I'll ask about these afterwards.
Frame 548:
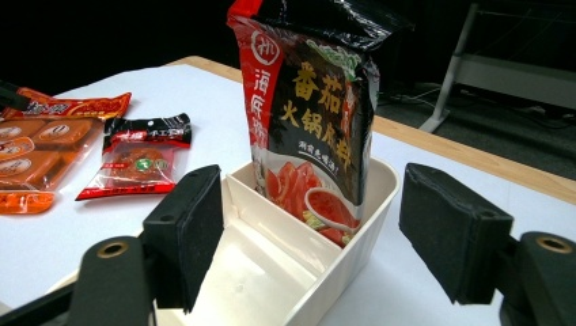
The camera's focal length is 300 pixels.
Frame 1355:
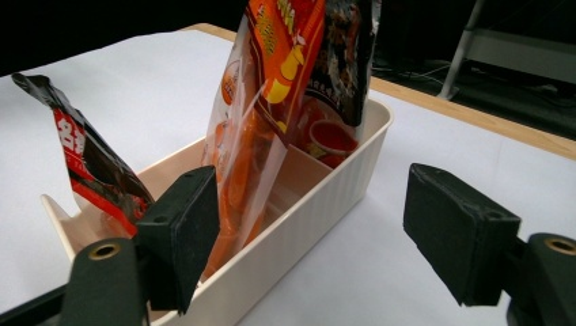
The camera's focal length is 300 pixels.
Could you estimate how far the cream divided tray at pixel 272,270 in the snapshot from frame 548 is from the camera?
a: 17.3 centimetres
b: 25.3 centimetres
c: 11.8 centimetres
b
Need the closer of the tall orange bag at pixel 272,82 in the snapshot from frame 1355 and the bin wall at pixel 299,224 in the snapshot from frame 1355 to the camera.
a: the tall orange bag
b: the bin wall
a
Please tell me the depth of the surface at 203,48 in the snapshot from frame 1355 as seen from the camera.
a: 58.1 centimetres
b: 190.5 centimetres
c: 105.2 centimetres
a
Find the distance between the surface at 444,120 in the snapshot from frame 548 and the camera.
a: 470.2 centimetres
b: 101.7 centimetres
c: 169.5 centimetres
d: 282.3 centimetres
c
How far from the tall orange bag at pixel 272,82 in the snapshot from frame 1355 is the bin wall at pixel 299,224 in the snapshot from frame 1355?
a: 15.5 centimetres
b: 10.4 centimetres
b
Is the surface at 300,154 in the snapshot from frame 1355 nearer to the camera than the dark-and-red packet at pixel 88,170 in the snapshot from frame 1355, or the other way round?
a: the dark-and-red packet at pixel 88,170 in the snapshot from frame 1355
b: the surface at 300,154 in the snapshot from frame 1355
a
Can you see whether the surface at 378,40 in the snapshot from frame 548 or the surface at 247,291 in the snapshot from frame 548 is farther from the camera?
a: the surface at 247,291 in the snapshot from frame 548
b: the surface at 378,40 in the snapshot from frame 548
a
